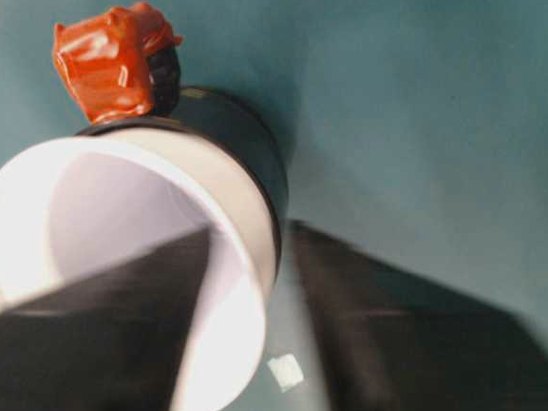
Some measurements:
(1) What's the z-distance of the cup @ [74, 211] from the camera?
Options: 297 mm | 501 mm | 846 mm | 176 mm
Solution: 176 mm
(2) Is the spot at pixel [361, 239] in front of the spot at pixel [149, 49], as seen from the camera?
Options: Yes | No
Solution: No
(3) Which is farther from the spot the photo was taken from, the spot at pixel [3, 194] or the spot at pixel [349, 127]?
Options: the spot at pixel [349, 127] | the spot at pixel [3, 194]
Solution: the spot at pixel [349, 127]
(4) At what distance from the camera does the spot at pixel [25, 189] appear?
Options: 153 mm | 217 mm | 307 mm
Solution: 153 mm
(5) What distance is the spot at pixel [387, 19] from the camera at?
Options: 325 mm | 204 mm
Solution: 204 mm
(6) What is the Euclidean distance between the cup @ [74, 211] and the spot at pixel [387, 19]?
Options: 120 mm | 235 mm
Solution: 120 mm
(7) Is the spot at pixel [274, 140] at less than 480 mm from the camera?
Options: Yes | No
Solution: Yes
